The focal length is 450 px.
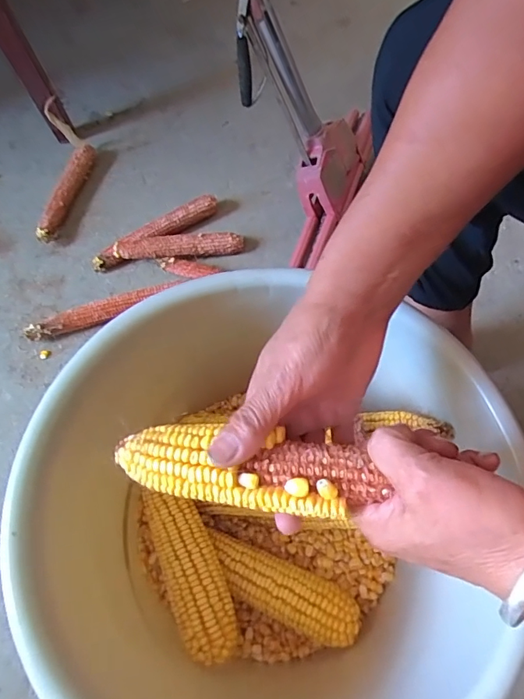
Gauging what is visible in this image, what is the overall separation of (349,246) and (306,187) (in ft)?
1.512

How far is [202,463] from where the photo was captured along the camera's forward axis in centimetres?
26.4

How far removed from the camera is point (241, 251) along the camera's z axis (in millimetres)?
765

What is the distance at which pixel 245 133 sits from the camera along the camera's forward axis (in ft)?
2.830

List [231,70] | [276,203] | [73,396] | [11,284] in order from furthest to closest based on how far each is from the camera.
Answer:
[231,70]
[276,203]
[11,284]
[73,396]

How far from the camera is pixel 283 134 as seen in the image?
85.2cm

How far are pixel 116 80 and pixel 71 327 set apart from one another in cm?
58.0

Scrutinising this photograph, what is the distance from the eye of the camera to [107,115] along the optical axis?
2.907ft

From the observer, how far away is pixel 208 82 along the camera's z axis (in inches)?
38.24

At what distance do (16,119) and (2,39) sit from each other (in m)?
0.188

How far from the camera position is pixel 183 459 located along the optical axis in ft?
0.880

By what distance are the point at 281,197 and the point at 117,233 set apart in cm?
30.0

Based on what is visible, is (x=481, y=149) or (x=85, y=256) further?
(x=85, y=256)

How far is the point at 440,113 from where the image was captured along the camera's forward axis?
243 mm

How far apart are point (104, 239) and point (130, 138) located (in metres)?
0.215

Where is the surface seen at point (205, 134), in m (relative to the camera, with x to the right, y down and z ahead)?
(-0.108, -0.415, 0.873)

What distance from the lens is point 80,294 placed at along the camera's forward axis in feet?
2.386

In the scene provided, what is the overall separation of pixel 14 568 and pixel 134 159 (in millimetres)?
733

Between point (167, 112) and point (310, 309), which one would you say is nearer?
point (310, 309)

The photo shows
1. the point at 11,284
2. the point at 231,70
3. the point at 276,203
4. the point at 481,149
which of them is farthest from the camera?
the point at 231,70

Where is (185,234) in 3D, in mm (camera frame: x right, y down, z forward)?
(-123, -184, 727)

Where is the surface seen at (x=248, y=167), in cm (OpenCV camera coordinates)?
(-2.6, -34.1, 84.9)

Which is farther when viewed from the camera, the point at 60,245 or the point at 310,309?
the point at 60,245
